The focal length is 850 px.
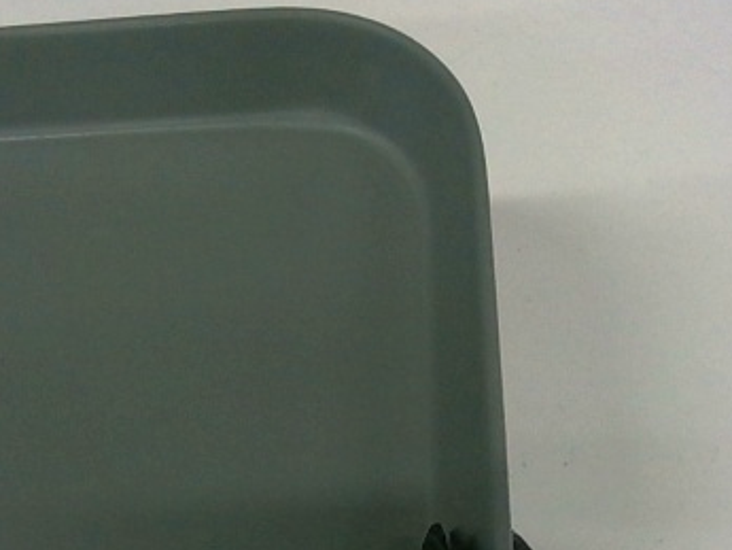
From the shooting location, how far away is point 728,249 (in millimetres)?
188

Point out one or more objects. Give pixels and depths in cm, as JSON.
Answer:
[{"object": "checkout", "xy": [160, 308], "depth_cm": 13.0}, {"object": "tray", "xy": [77, 374], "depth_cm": 12.4}]

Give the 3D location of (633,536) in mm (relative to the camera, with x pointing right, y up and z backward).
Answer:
(47, -46, -145)

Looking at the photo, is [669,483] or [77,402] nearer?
[77,402]

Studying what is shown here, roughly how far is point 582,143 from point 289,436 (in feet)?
0.427

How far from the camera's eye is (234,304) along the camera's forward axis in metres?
0.130

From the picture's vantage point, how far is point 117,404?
0.120 meters

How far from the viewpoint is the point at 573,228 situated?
0.633 feet

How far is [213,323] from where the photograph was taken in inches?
5.03

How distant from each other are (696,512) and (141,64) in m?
0.124

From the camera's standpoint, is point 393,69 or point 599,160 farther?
point 599,160

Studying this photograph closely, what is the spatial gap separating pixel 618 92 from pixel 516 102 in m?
0.027

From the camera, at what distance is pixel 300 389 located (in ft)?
0.392

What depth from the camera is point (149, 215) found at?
14.1cm

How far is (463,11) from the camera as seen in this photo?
255 millimetres

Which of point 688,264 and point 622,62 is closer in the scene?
point 688,264

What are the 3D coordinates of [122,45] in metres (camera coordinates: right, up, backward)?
(-0.039, 0.037, -0.141)

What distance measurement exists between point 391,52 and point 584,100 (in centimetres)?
10.4
